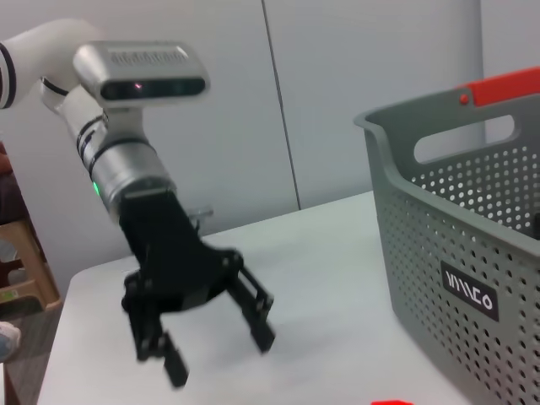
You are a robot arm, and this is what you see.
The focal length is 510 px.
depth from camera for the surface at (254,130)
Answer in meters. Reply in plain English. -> The z-distance from the camera to the surface at (254,130) is 0.762 meters.
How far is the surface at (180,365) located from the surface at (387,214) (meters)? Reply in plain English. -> The distance separating the surface at (180,365) and the surface at (387,214) is roughly 0.203 meters.
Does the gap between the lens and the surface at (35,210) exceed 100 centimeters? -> Nope
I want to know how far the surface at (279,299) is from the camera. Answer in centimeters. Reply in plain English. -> The range from the camera to the surface at (279,299) is 56.1 centimeters.
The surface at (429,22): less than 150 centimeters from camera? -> Yep
